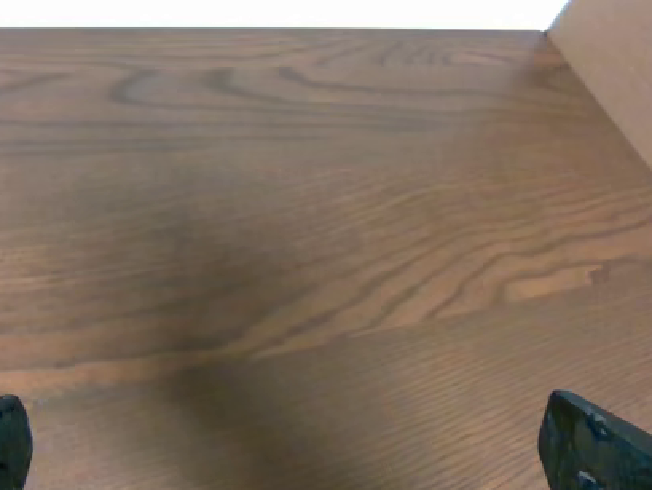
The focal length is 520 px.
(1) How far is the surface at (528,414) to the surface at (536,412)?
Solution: 0.3 in
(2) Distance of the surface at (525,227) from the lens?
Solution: 19.9 in
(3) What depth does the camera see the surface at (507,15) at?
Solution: 26.6 in
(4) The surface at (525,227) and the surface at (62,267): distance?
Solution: 15.9 in
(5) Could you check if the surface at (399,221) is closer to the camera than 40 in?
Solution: yes
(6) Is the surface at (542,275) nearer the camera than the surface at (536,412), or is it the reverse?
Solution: the surface at (536,412)
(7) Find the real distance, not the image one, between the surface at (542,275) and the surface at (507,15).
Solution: 14.7 in
